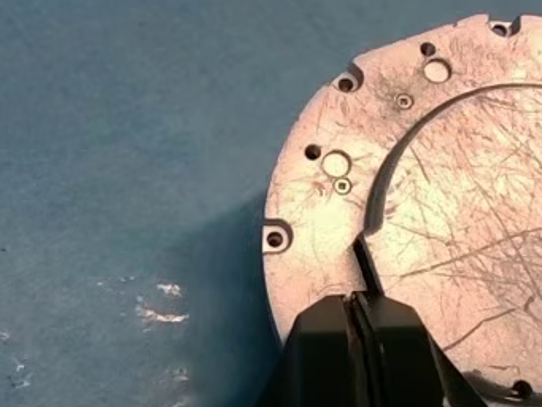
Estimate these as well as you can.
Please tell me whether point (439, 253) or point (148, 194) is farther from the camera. Point (148, 194).
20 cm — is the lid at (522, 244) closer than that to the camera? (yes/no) Yes.
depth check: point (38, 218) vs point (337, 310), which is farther Point (38, 218).
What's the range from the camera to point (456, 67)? 12.4 cm.
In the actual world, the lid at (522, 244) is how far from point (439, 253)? 1.5 cm.
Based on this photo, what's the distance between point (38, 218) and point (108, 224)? 1.5 cm.
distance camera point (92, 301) 13.7 cm.
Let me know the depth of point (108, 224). 14.7 cm.
